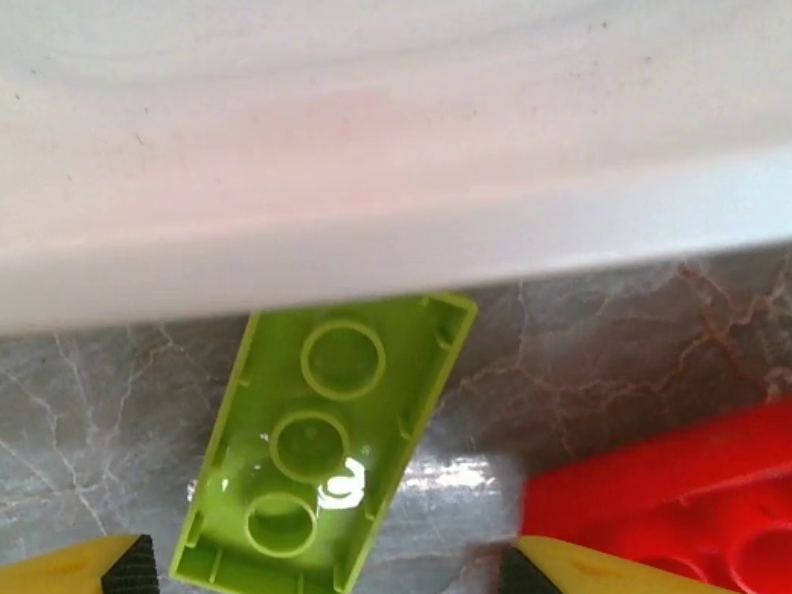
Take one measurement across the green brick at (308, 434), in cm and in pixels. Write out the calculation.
Physical size: about 3.1 cm
Edges: (221, 406), (405, 465)
Size in pixels = sqrt((405 - 221)^2 + (465 - 406)^2) = 193 px
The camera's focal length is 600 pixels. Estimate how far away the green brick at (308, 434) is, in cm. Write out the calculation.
Depth = focal length * physical size / size in pixels = 600 * 3.1 / 193 = 9.6 cm
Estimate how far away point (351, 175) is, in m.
0.10
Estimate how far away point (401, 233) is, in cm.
3.4
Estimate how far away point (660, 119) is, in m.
0.09
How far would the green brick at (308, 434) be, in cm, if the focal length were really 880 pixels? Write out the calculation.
Depth = focal length * physical size / size in pixels = 880 * 3.1 / 193 = 14.1 cm
